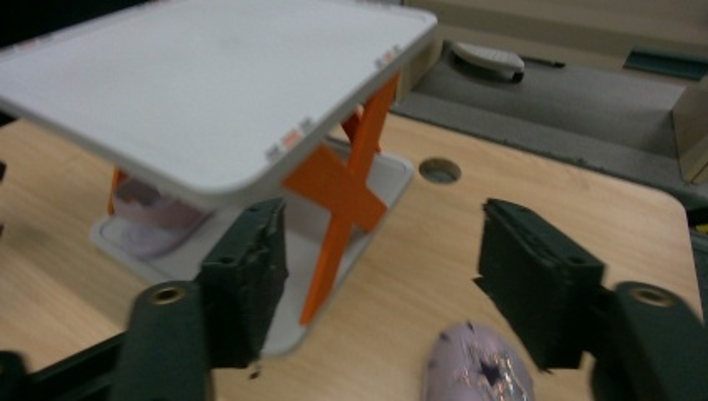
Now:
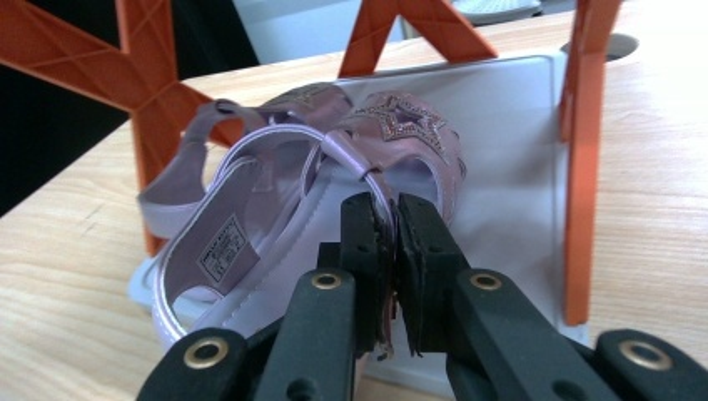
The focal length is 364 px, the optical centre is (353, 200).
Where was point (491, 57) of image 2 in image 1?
[377, 152]
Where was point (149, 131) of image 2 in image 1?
hidden
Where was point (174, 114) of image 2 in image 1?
hidden
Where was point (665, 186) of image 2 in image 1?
[396, 273]
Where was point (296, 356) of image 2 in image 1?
on the gripper
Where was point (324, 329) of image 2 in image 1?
on the gripper
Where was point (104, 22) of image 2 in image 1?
out of view
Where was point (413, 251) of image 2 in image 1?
on the gripper
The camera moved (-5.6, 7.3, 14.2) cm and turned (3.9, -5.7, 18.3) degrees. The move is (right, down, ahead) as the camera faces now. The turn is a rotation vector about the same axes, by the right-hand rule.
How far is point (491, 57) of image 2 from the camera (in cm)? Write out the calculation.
Same point in image 1: (377, 152)
Lens distortion: small
Corrected for the turn = (377, 152) rotated by (-3.9, 5.7, -18.3) degrees = (400, 165)
Parallax in y = 165 − 57 = 108 px
Pixels from centre = 165 − 200 = -35 px
Depth = (focal length × move down − pixels from centre × move ahead) ÷ parallax = (364 × 7.3 − (-35) × 14.2) ÷ 108 = (2657.2 − (-497)) ÷ 108 = 3154.2 ÷ 108 = 29.2 cm
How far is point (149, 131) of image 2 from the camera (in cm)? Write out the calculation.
Same point in image 1: hidden, so can't triangulate
Depth ≈ 22.5 cm
